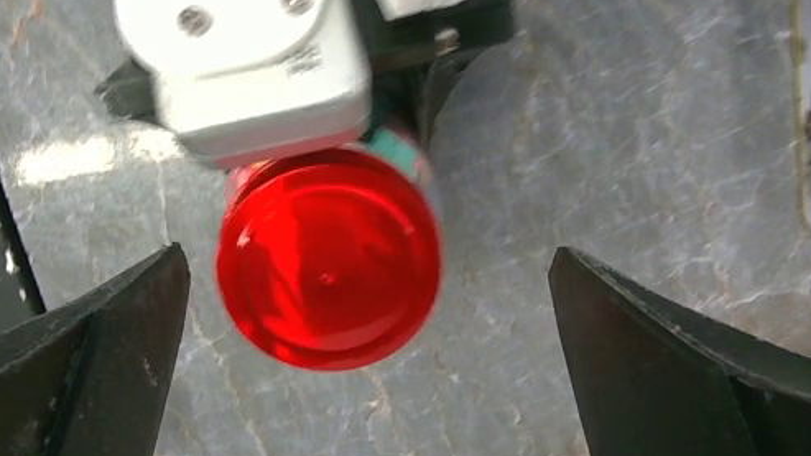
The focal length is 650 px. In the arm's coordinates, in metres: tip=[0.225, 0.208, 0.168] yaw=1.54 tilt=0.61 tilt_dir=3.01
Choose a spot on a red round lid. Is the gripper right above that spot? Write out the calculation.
Red round lid: pixel (328, 251)
Spot straight below the gripper: (365, 232)
Error right in the picture ≈ -0.010 m
Error up in the picture ≈ -0.004 m
Picture right, in the arm's axes = (cos(yaw), sin(yaw)) = (cos(1.54), sin(1.54)) = (0.031, 1.000)
Picture up, in the arm's axes = (-sin(yaw), cos(yaw)) = (-1.000, 0.031)
Move = error right × picture right + error up × picture up = -0.010 × (0.031, 1.000) + (-0.004) × (-1.000, 0.031) = (0.004, -0.010) m
Goal = tip + move = (0.225, 0.208) + (0.004, -0.010) = (0.229, 0.198) m
Length of the move = √(0.004² + (-0.010)²) = 0.011 m
Lined up (within 0.02 m)? 0.011 < 0.02, so yes
